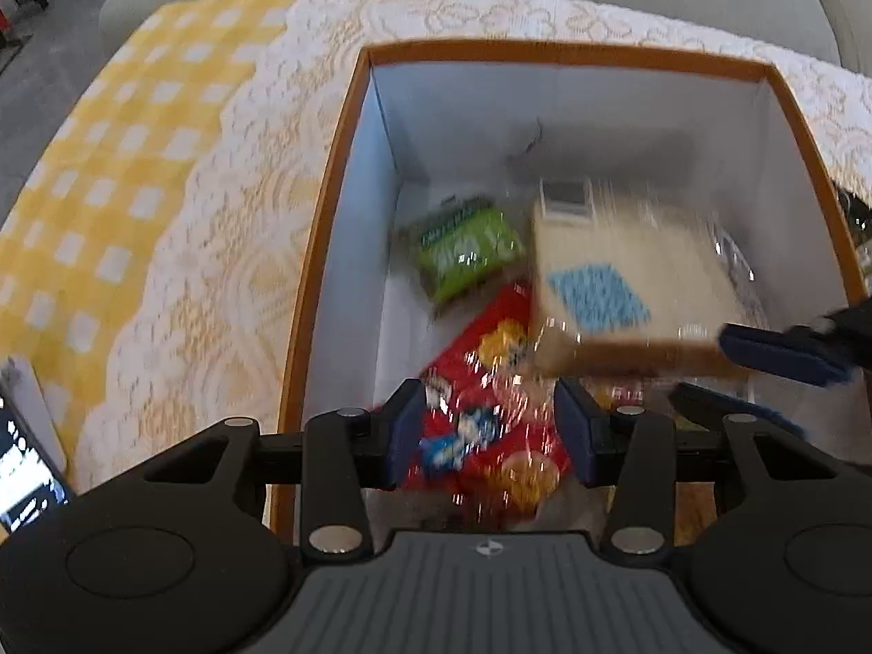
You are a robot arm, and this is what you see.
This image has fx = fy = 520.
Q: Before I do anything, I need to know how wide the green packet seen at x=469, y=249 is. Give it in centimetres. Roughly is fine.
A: About 5 cm
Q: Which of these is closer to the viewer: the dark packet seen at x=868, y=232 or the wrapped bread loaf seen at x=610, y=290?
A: The wrapped bread loaf
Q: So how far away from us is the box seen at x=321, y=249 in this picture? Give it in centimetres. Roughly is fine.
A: About 18 cm
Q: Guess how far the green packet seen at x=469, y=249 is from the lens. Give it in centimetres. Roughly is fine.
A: About 26 cm
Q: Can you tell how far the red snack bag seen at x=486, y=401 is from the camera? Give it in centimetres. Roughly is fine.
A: About 21 cm
